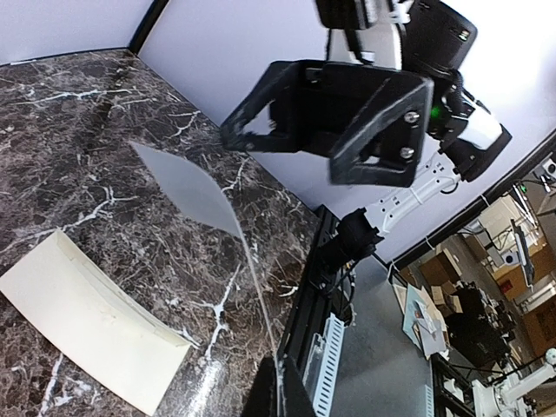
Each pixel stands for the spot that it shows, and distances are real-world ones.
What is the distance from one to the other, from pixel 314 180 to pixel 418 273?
10.642 feet

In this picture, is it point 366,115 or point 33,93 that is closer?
point 366,115

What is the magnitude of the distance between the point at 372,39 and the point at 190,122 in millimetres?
552

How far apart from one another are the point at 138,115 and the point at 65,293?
394 millimetres

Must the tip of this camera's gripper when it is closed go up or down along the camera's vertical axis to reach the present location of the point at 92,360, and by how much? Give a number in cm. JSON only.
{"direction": "down", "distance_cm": 10.3}

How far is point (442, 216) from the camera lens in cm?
73.2

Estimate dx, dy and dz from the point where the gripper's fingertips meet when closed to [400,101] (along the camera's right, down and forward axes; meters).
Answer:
(0.063, -0.108, 0.040)

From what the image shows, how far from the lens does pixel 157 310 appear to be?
1.107 feet

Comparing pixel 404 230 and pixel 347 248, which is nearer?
pixel 347 248

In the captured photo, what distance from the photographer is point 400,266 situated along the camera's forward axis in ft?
2.722

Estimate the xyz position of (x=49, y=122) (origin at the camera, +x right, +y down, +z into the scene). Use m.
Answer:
(-0.360, -0.142, 0.378)

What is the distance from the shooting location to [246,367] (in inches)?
14.29

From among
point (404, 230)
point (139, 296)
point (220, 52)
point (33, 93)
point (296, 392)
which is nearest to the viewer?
point (296, 392)

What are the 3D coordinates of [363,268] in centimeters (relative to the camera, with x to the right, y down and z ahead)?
(24.3, 15.2, 74.5)

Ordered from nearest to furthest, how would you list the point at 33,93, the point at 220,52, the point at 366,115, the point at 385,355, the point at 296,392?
1. the point at 296,392
2. the point at 366,115
3. the point at 33,93
4. the point at 385,355
5. the point at 220,52

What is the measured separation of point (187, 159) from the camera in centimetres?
55.7

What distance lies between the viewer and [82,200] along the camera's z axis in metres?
0.352

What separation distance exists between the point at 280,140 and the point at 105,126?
0.417 m

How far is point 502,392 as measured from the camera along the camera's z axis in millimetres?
626

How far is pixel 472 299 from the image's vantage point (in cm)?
288.2

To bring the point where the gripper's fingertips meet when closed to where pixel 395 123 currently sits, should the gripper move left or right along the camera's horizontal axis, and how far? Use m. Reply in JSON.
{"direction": "right", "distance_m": 0.069}

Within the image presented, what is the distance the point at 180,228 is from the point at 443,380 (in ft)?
2.666

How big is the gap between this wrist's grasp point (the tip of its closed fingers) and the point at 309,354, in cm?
40.3

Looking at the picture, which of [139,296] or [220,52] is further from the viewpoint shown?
[220,52]

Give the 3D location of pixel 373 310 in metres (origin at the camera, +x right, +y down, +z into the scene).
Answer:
(0.242, 0.238, 0.649)

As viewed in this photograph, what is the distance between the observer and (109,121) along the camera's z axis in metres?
0.476

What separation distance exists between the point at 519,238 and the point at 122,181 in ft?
2.745
